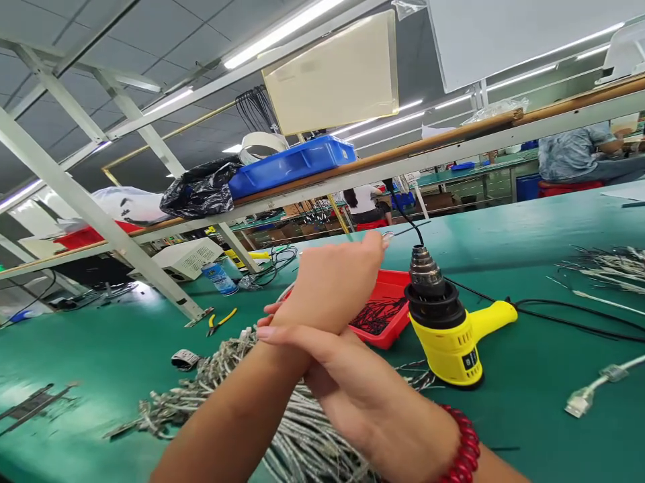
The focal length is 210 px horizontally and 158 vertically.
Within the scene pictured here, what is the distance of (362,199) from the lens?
8.548ft

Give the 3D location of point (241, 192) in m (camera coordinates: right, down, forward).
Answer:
(-0.167, -0.138, 0.453)

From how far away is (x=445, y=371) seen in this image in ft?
0.97

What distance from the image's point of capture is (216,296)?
5.032 feet

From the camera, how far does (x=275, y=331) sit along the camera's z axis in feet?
0.49

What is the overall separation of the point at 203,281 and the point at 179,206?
128.9 cm

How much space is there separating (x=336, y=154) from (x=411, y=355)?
529 mm

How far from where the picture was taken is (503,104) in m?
0.40

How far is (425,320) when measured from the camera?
255 mm

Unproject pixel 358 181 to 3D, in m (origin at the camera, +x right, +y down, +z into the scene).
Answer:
(0.067, -0.145, 0.376)

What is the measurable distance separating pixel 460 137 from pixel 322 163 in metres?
0.22

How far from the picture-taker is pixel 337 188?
396mm

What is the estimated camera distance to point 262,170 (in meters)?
0.41

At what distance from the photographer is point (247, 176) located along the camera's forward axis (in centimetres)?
42.2

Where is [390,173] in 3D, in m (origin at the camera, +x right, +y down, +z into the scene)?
(0.119, -0.157, 0.353)
